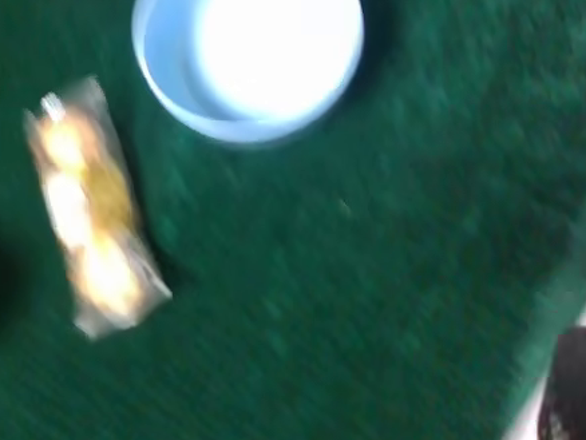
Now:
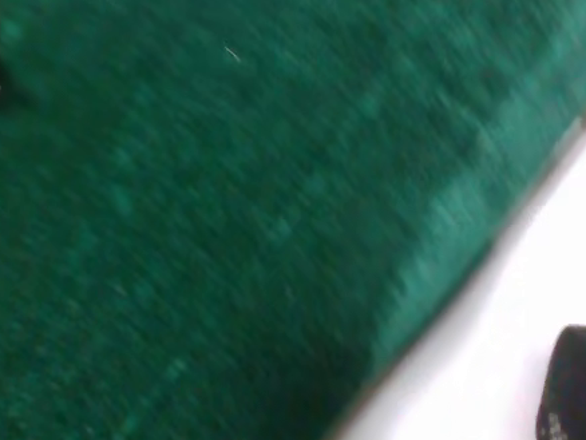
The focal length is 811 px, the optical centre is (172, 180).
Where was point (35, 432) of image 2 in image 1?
out of view
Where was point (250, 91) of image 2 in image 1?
[363, 237]
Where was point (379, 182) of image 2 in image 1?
[487, 291]
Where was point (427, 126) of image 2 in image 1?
[519, 234]
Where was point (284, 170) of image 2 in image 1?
[405, 297]
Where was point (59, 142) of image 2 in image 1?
[222, 311]
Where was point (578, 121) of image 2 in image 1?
out of view
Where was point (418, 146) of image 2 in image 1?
[514, 253]
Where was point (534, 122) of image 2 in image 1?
out of view
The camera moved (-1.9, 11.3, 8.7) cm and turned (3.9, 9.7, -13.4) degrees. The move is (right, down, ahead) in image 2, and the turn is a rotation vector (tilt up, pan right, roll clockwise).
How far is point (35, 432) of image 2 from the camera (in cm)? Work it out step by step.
Same point in image 1: out of view, so can't triangulate
Depth by eye ≈ 31.7 cm
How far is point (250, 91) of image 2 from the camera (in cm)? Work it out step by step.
Same point in image 1: (363, 237)
Lens distortion: small
Corrected for the turn = (363, 237) rotated by (-3.9, -9.7, 13.4) degrees = (200, 317)
Shift in y = 317 − 91 = 226 px
Pixels from centre = 317 − 180 = 137 px
Depth = (focal length × move down − pixels from centre × move ahead) ÷ shift = (811 × 11.3 − 137 × 8.7) ÷ 226 = (9164.3 − 1191.9) ÷ 226 = 7972.4 ÷ 226 = 35.3 cm
